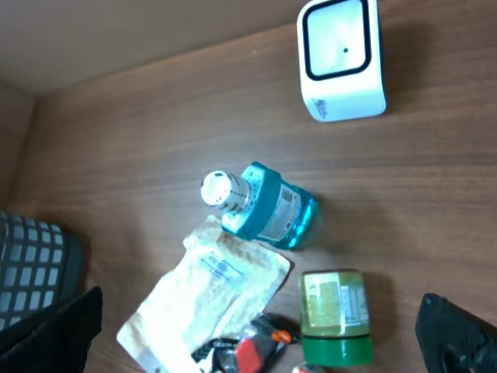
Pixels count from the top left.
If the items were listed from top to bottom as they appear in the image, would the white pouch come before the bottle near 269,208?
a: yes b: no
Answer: b: no
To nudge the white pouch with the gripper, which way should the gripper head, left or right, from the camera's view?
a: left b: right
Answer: a: left
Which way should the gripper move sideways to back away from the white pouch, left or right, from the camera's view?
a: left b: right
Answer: b: right
